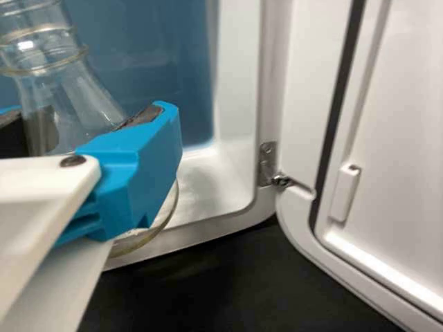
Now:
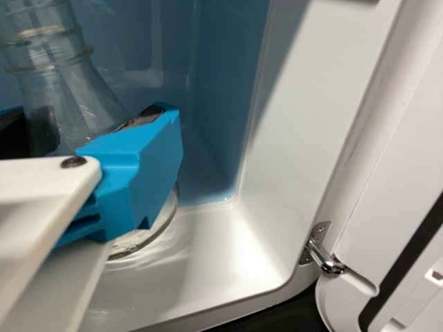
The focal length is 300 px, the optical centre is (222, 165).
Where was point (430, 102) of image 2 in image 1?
[307, 23]
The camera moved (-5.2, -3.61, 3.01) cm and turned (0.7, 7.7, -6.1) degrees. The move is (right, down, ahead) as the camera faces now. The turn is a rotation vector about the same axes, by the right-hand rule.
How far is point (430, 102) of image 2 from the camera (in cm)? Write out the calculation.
Match in image 1: (307, 23)
Lens distortion: small
Corrected for the turn = (307, 23) rotated by (-0.7, -7.7, 6.1) degrees = (278, 39)
Disparity in x = 278 - 430 = -152 px
Pixels from centre = 278 - 222 = 56 px
Depth = (focal length * move right - pixels from centre * move ahead) / disparity = (300 * (-5.2) - 56 * 3.01) / (-152) = (-1560 - 168.56) / (-152) = -1728.56 / (-152) = 11.4 cm
